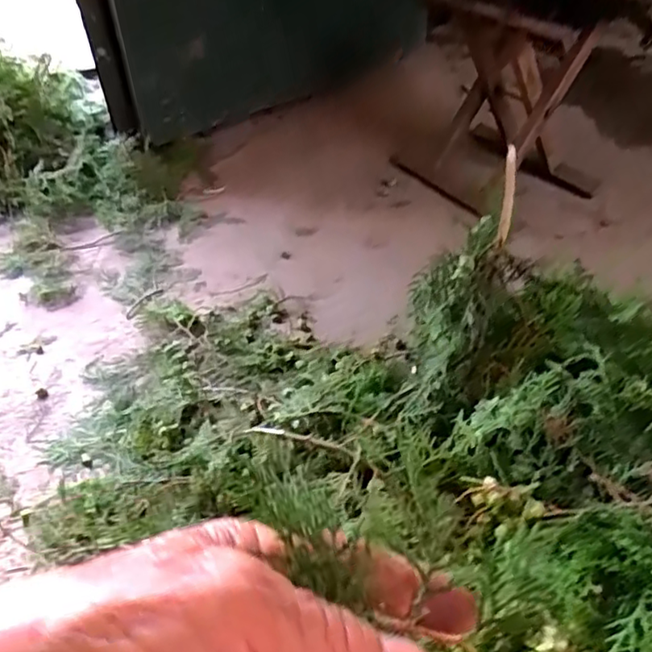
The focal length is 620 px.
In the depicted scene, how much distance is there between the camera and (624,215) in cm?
112.5

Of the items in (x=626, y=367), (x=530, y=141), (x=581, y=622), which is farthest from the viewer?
(x=530, y=141)

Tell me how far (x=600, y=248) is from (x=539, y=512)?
73.2 cm

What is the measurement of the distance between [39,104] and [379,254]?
31.83 inches

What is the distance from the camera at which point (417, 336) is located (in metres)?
0.901

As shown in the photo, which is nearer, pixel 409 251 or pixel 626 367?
pixel 626 367

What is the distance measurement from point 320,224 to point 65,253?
1.539 ft

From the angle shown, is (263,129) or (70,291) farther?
(263,129)

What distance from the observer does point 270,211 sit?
1193 mm

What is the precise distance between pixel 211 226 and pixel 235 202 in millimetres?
79

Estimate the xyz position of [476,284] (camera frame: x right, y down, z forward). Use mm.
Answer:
(135, -37, 577)

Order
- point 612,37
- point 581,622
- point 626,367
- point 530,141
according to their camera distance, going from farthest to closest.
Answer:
point 612,37, point 530,141, point 626,367, point 581,622

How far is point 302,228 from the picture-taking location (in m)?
1.148

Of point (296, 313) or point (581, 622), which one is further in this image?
point (296, 313)

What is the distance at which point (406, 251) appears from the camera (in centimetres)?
103.5

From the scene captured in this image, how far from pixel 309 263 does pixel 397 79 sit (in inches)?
21.19

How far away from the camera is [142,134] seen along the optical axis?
1.250m

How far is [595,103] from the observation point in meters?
1.411

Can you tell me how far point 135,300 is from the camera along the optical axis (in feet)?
3.335

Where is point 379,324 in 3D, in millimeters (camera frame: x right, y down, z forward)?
(81, -2, 955)

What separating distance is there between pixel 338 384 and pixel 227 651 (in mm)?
549

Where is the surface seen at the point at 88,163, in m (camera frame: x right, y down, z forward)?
(-0.481, -0.329, 1.246)

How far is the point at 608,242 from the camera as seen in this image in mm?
1101
